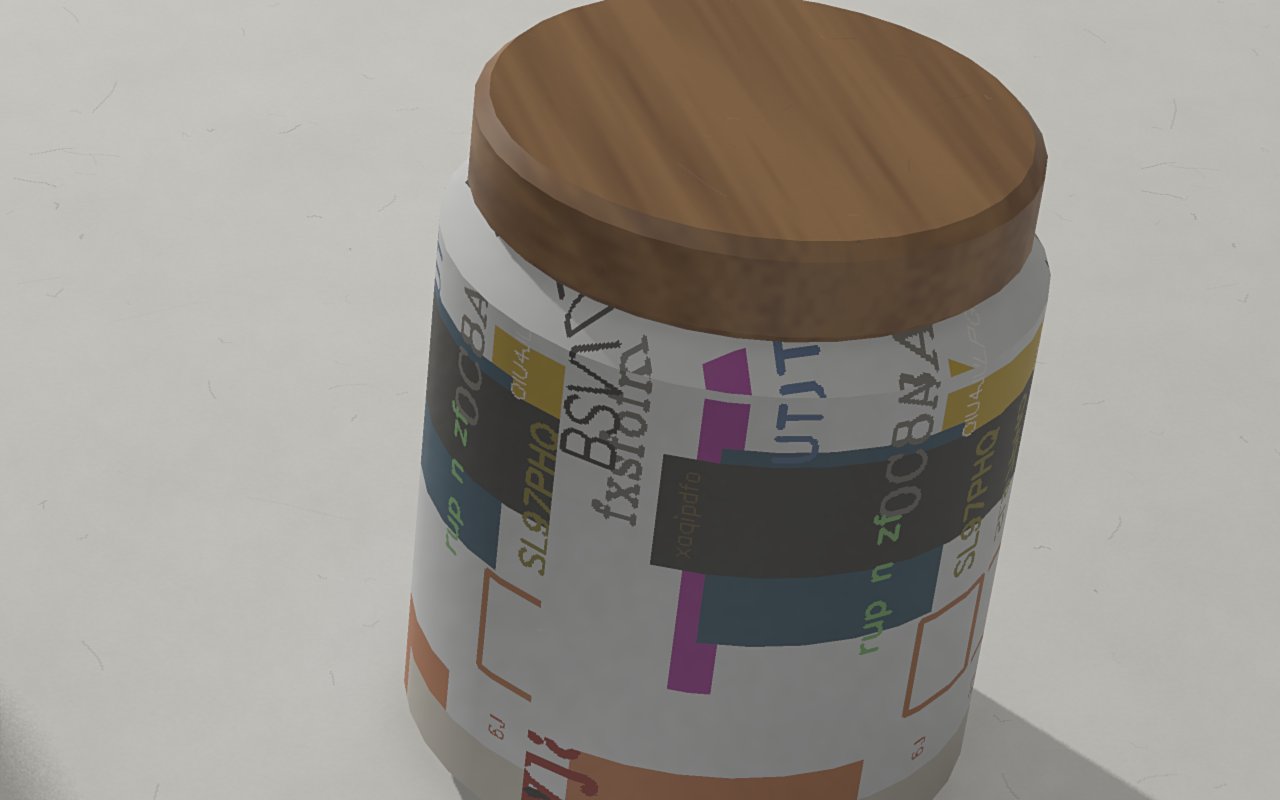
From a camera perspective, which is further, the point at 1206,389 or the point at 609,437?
the point at 1206,389

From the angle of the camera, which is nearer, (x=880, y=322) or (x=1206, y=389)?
(x=880, y=322)

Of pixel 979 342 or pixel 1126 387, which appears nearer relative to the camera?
pixel 979 342

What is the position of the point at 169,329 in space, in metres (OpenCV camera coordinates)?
(-0.084, -0.013, 0.570)

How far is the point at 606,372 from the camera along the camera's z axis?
410 millimetres

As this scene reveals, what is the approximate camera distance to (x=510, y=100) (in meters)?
0.426

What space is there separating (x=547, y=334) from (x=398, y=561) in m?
0.111

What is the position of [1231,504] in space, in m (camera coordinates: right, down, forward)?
(0.103, 0.018, 0.555)

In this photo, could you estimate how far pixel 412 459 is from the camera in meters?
0.541

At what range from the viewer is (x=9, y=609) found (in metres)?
0.493

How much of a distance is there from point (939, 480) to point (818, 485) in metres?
0.019

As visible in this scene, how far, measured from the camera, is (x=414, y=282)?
59.3 centimetres

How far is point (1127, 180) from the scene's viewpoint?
65.8cm

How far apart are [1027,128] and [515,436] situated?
0.269ft

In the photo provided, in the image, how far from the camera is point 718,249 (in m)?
0.400

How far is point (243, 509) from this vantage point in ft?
1.717

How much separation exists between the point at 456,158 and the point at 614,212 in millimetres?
236
